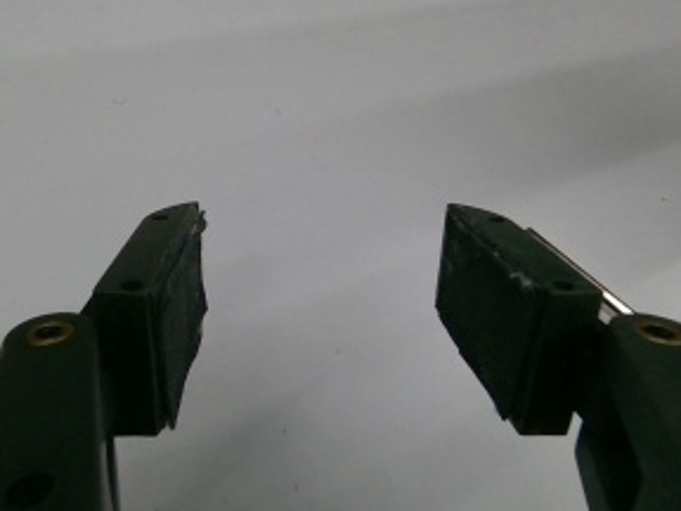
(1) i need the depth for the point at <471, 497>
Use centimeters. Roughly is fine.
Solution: 13 centimeters
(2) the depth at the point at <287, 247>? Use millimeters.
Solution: 166 millimeters
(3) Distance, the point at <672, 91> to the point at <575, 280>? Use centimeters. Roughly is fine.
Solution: 27 centimeters
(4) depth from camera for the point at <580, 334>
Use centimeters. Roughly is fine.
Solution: 8 centimeters
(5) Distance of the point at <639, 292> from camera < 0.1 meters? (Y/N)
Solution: N
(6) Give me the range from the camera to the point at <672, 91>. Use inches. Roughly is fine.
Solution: 11 inches
